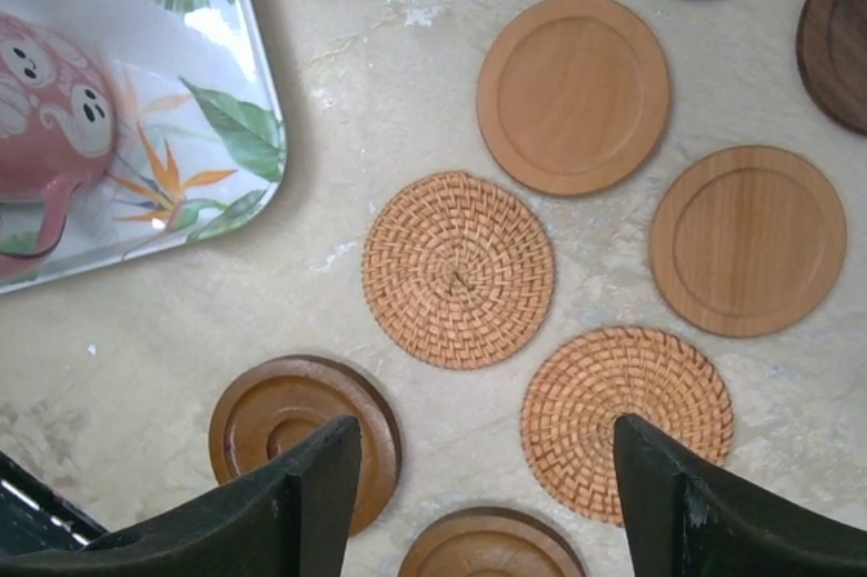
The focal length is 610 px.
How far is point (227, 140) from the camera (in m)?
0.310
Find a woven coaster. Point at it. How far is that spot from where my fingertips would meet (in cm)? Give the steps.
Where the fingertips would meet: pixel (486, 426), depth ≈ 15.0 cm
Woven coaster: pixel (458, 254), depth ≈ 30.5 cm
Forward = object depth - fingertip depth = 30.5 - 15.0 = 15.5 cm
Right of the fingertips ≈ -1.5 cm
Down from the fingertips ≈ -7.0 cm
Straight-line distance = √(forward² + right² + down²) = √(15.5² + (-1.5)² + (-7.0)²) = 17.1 cm
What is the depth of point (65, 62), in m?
0.282
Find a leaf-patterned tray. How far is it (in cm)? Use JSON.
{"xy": [197, 165], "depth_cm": 31.4}
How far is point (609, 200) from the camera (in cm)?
29.6
